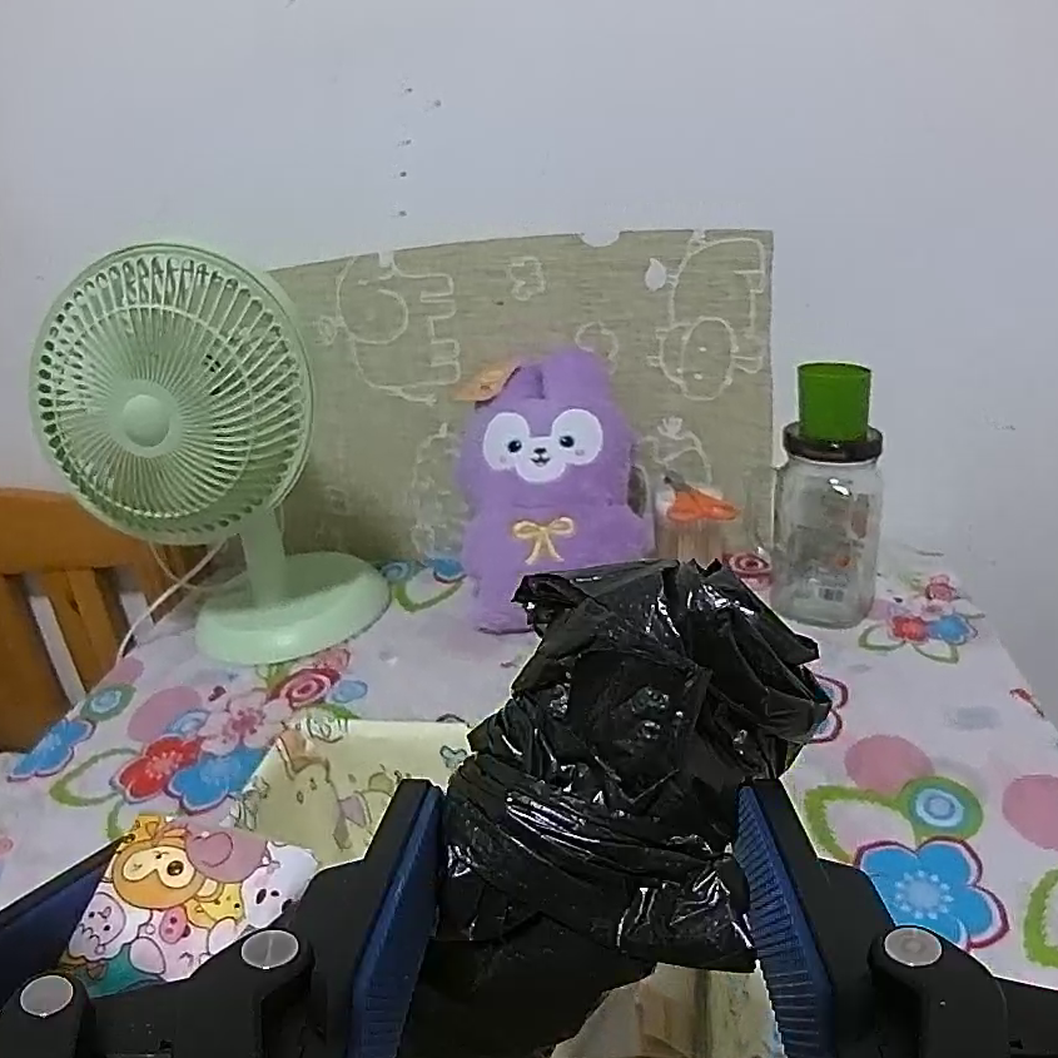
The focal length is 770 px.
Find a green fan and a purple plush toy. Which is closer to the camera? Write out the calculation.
Green fan: pixel (167, 359), depth ~ 42.0 cm
Purple plush toy: pixel (542, 467), depth ~ 56.8 cm
Compare the depths: 42.0 < 56.8
Closer: green fan
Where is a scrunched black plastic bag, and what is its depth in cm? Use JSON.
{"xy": [591, 869], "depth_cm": 10.7}
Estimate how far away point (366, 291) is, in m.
0.615
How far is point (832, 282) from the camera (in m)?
0.582
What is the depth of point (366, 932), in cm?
8.2
